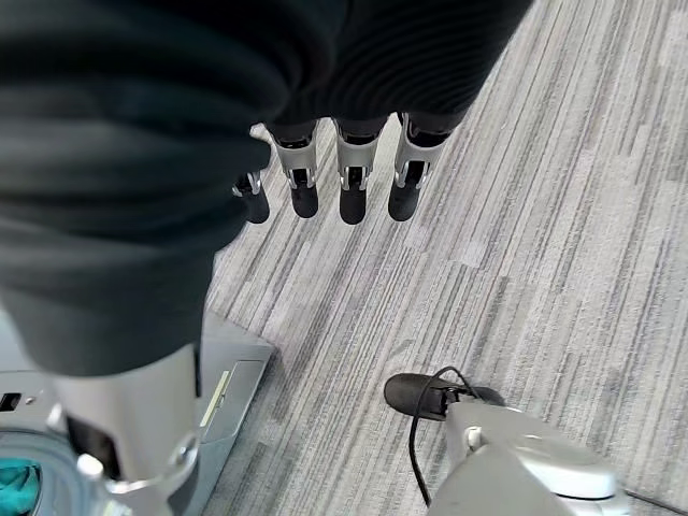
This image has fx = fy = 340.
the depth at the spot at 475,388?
53.4 cm
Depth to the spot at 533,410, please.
51.3 cm
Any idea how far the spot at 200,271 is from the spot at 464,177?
63.9 cm
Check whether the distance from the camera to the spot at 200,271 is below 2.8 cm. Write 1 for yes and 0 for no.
0
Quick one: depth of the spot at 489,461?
20.4 cm
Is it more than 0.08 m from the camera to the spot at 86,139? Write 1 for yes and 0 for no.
0
